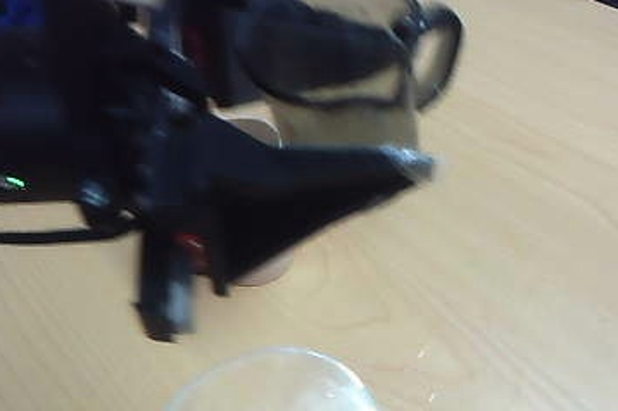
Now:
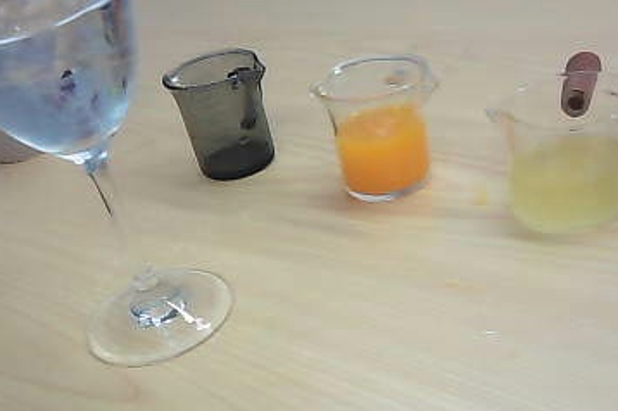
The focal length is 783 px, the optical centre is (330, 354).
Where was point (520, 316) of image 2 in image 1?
out of view
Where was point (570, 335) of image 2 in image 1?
out of view
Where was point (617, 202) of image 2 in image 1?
out of view
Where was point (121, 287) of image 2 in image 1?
out of view
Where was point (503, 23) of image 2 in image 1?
out of view
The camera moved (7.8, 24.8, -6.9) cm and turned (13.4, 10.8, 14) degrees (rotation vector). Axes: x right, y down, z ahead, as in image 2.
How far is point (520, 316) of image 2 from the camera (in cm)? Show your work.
In image 1: out of view, so can't triangulate
Depth by eye ≈ 34.0 cm
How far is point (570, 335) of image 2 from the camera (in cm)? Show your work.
In image 1: out of view, so can't triangulate
Depth by eye ≈ 32.5 cm
